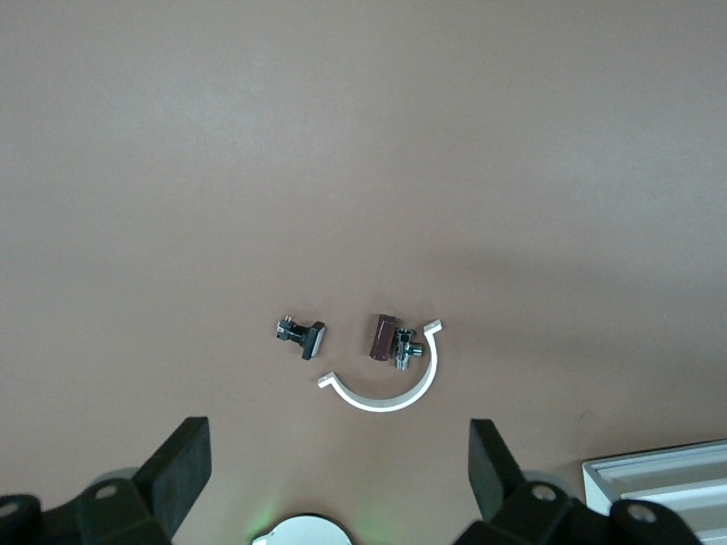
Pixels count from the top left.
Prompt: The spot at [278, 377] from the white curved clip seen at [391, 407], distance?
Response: Somewhere around 6.9 in.

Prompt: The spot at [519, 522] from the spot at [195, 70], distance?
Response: Somewhere around 25.1 in.

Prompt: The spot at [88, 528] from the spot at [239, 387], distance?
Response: Somewhere around 23.8 in.

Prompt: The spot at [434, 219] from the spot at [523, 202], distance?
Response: Somewhere around 4.8 in.

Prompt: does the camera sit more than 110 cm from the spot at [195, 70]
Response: no

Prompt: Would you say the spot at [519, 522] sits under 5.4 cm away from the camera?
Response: no

